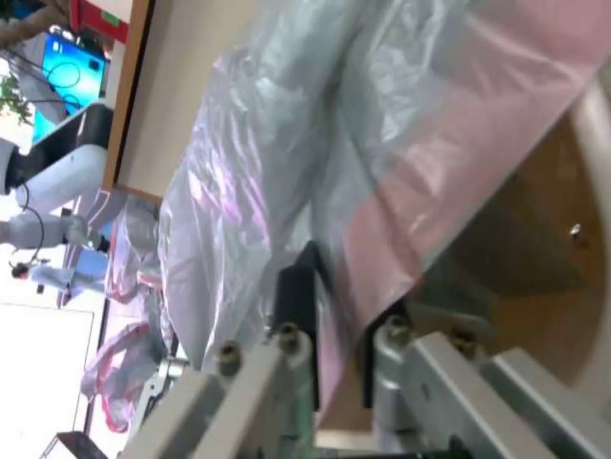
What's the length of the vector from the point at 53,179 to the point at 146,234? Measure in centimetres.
About 51.8 centimetres
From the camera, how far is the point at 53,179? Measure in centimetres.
About 123.5 centimetres
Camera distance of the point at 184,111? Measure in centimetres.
About 39.3 centimetres
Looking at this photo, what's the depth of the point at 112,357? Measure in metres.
About 0.946 metres
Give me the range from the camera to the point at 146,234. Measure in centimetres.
About 107.1 centimetres
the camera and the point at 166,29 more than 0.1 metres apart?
Yes
